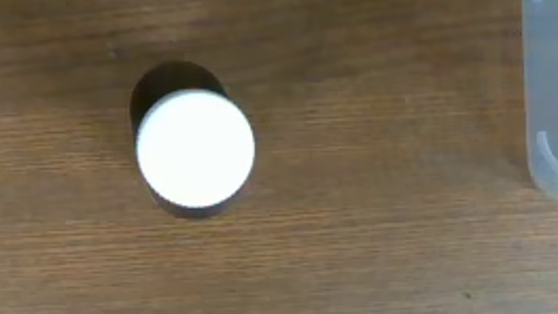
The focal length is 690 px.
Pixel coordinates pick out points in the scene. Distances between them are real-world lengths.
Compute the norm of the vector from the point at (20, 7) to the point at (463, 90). 18.8cm
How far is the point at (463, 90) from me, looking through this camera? 30.1cm
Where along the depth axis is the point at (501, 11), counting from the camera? 30.3cm
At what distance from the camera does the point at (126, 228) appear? 28.0cm
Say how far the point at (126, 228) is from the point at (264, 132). 6.9cm
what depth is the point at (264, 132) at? 28.8cm
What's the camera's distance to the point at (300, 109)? 29.0cm
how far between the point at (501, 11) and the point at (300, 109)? 9.6cm
